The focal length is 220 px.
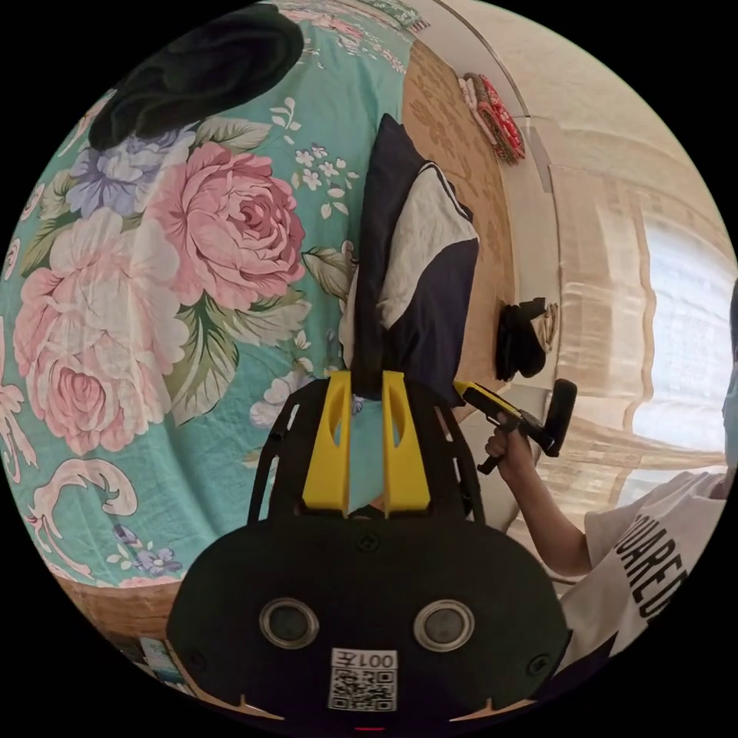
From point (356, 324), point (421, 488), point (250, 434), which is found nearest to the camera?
point (421, 488)

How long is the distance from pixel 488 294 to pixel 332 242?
52.9cm

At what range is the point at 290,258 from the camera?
13.7 centimetres

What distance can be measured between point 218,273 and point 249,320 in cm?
3.7

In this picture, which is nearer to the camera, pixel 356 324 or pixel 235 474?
pixel 235 474

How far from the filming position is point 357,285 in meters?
0.17

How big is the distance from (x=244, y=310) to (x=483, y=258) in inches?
23.28

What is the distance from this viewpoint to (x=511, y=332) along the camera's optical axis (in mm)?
627

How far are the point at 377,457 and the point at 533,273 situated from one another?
117.4 centimetres

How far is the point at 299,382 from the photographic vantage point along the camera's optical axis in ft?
0.52

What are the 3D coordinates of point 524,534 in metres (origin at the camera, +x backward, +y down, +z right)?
(-1.011, 1.079, 1.041)

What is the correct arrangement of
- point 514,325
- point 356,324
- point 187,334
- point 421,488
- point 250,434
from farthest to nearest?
point 514,325, point 356,324, point 250,434, point 187,334, point 421,488

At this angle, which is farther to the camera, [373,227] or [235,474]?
[373,227]

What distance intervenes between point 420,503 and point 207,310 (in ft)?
0.47

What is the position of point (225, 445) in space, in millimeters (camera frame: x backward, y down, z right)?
(-119, 45, -96)

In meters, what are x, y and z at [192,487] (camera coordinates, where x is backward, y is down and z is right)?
(-0.100, 0.073, -0.117)

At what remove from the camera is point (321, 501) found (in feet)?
0.20

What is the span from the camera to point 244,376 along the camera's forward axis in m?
0.13

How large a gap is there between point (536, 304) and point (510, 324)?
0.12 meters

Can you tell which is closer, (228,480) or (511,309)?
(228,480)

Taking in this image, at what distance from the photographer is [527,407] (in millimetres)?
1003

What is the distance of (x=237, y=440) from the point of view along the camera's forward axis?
0.411ft

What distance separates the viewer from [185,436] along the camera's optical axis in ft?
0.32
